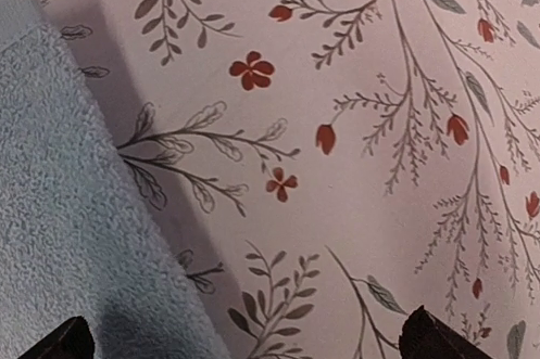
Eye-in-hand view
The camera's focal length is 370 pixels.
The pale blue terry towel located at <25, 231> is positioned to the gripper's left.
In the gripper's forward direction, the gap from the tips to the pale blue terry towel located at <25, 231> measures 0.02 m.
